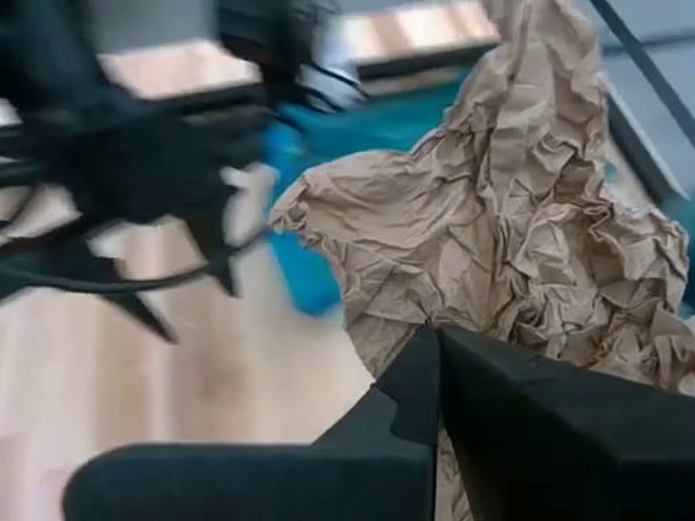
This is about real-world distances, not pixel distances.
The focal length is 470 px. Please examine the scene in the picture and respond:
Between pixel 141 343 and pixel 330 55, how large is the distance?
401mm

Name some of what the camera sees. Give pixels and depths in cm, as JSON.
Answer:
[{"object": "crumpled brown paper scrap", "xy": [507, 248], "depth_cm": 12.3}]

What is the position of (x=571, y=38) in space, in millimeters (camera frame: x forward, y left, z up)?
(127, -63, 63)

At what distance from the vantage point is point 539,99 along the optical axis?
0.122 metres

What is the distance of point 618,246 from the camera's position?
0.117 metres

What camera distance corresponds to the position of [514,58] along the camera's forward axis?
0.126 metres

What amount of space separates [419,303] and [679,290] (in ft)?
0.227

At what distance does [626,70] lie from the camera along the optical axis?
66.24 inches

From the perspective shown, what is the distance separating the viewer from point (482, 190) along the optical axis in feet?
0.412

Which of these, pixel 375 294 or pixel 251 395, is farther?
pixel 251 395

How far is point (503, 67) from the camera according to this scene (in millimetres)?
126

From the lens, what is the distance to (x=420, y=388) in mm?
71

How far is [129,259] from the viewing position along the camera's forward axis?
48.8 centimetres

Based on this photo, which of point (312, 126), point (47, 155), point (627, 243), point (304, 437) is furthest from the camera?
point (312, 126)

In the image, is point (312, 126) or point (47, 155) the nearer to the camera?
point (47, 155)

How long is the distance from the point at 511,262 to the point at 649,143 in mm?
514

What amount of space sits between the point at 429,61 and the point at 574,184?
50.6cm

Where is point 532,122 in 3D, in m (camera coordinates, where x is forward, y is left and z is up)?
(0.121, -0.050, 0.037)
